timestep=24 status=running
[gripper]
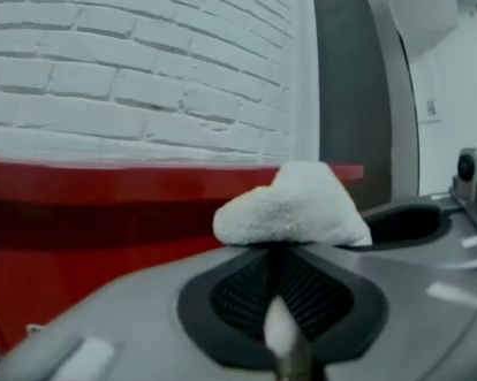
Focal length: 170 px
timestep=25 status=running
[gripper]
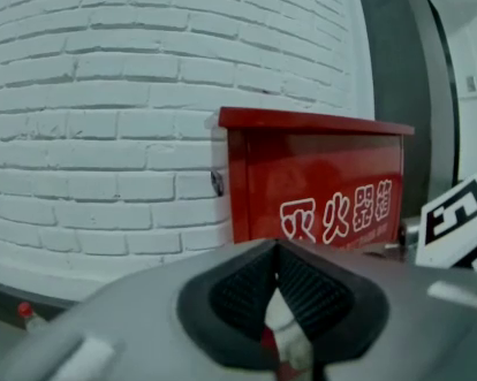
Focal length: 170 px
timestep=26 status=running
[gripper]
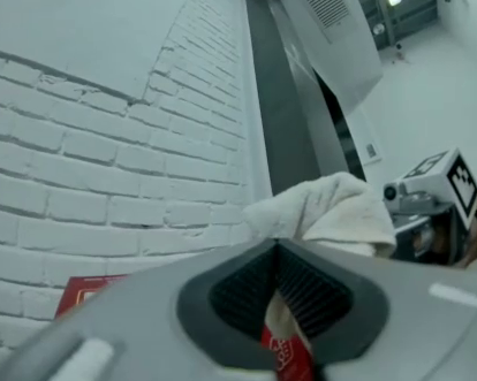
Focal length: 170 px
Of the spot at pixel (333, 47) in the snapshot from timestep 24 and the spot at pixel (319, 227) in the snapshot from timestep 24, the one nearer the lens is the spot at pixel (319, 227) in the snapshot from timestep 24.
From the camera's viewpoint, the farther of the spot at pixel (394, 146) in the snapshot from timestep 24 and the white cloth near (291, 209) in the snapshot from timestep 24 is the spot at pixel (394, 146) in the snapshot from timestep 24.
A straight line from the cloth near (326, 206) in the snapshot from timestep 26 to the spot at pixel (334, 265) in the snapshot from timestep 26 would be two inches long.
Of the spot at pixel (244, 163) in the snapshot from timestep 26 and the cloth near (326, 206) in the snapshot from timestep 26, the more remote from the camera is the spot at pixel (244, 163) in the snapshot from timestep 26.
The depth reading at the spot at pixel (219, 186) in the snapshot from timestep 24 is four inches.
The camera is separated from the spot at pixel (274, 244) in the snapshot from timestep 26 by four inches.
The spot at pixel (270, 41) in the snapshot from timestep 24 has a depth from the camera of fourteen inches.
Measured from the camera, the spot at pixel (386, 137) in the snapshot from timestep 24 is eleven inches away.
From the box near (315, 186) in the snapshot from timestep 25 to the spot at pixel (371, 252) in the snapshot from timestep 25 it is four inches.
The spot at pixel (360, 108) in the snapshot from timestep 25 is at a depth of eighteen inches.
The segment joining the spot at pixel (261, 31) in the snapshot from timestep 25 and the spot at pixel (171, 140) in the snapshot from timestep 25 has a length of fourteen inches.
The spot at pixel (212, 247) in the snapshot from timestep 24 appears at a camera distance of four inches.
